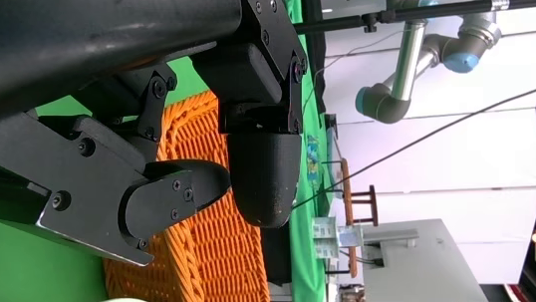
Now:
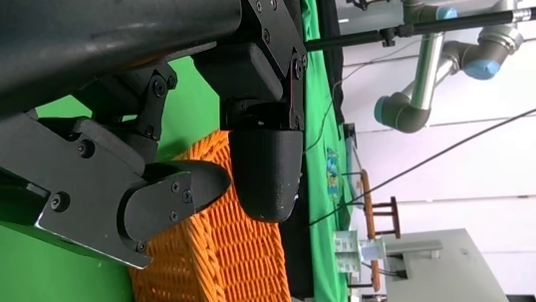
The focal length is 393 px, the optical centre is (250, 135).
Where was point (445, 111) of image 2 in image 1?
[424, 103]
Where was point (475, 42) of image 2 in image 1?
[455, 35]
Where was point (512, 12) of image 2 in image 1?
[491, 1]
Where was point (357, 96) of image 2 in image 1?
[339, 87]
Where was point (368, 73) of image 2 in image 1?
[350, 64]
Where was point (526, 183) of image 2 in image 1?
[500, 176]
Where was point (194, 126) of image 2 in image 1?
[171, 100]
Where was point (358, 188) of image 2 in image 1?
[338, 178]
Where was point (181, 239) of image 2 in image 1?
hidden
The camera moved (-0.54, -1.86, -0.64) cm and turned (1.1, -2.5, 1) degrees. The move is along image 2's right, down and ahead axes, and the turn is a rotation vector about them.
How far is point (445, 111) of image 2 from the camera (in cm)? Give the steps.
In image 1: (424, 103)
Lens distortion: small
With the camera's turn undone = (424, 103) rotated by (-1.1, 2.5, -1) degrees = (444, 107)
Shift in y = 107 - 111 = -4 px, too small to triangulate
Depth by eye: about 190.2 cm
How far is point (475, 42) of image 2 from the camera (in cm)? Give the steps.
In image 1: (455, 35)
Lens distortion: small
With the camera's turn undone = (455, 35) rotated by (-1.1, 2.5, -1) degrees = (475, 37)
Shift in y = 37 - 42 = -5 px, too small to triangulate
Depth by eye: about 157.8 cm
